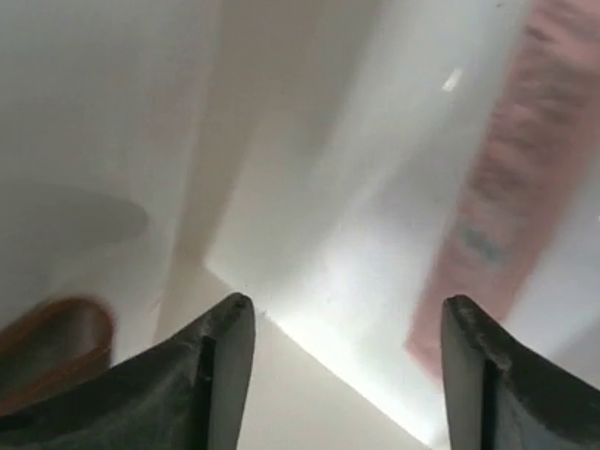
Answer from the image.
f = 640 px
<question>Depth to the spot at pixel (x=369, y=327), please. Measure in cm. Format: JSON</question>
<answer>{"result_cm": 23.9}</answer>
<question>depth check: the spot at pixel (x=358, y=377) vs the spot at pixel (x=594, y=199), which is farther
Format: JSON</question>
<answer>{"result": "spot at pixel (x=358, y=377)"}</answer>
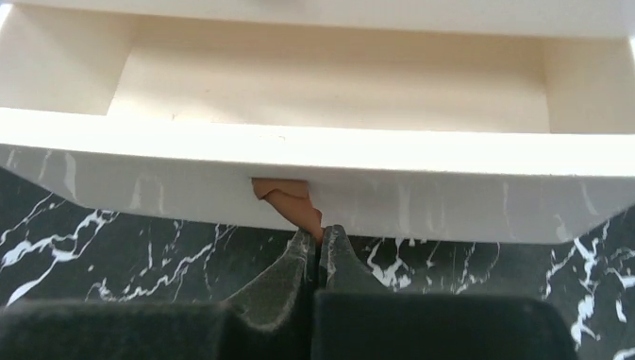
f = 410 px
<question>Depth to the spot at pixel (x=58, y=141), please. Measure in cm. Format: JSON</question>
<answer>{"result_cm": 13.5}</answer>
<question>depth check: the spot at pixel (x=487, y=219) vs the spot at pixel (x=241, y=246), which is farther
Format: JSON</question>
<answer>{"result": "spot at pixel (x=241, y=246)"}</answer>
